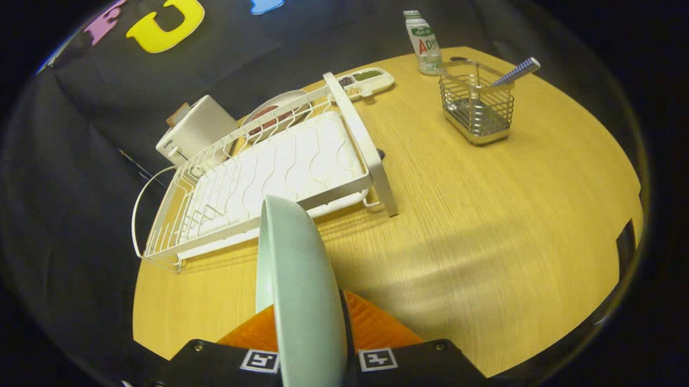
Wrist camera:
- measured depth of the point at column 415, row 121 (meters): 0.327
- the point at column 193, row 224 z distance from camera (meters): 0.352
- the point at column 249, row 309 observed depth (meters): 0.208
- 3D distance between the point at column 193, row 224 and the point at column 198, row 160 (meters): 0.170
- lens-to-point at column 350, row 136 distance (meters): 0.349
